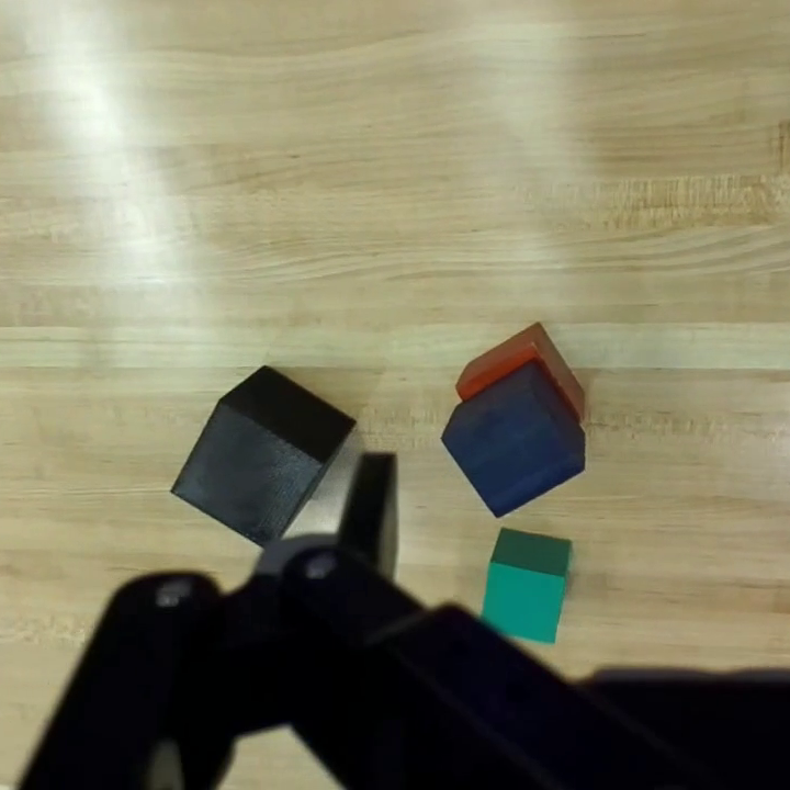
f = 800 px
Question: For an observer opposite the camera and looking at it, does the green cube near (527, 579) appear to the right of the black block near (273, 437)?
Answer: no

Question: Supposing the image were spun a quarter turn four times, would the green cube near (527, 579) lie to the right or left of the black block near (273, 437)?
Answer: right

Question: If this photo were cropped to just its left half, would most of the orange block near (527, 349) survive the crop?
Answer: no

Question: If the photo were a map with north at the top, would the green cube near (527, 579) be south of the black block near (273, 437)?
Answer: yes

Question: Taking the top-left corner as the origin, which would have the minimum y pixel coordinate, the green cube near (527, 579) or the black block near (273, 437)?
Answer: the black block

